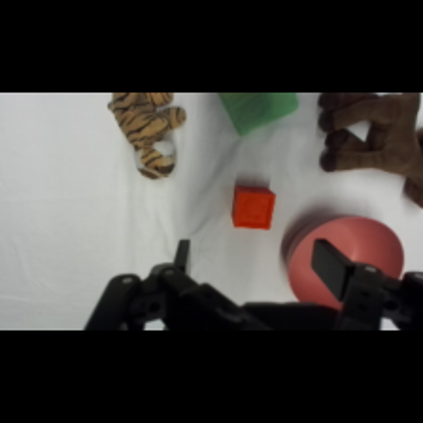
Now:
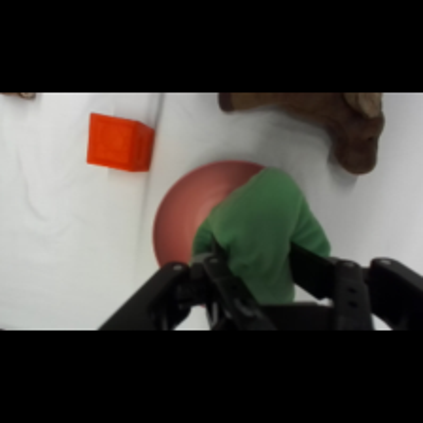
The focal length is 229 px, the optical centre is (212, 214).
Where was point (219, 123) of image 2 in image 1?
[320, 180]
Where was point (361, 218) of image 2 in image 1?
out of view
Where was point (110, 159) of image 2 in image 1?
[251, 222]
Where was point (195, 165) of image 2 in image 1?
[300, 211]
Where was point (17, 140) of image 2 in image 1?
[156, 204]
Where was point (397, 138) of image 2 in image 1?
out of view
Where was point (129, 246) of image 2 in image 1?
[245, 273]
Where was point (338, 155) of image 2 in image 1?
[418, 202]
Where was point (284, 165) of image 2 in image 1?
[369, 206]
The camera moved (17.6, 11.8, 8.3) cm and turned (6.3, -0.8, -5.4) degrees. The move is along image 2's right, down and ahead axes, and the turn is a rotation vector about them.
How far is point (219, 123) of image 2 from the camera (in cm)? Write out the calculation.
In image 1: (320, 180)
Lens distortion: small
Without the rotation = (320, 180) rotated by (-6.3, 0.8, 5.4) degrees = (325, 216)
Parallax in x = 325 - 219 = 106 px
Pixels from centre = 325 - 212 = 113 px
Depth = (focal length * move right - pixels from centre * move ahead) / parallax = (229 * 17.6 - 113 * 8.3) / 106 = (4030.4 - 937.9) / 106 = 3092.5 / 106 = 29.2 cm
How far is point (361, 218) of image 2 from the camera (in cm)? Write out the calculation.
In image 1: out of view, so can't triangulate
Depth ~ 30.1 cm
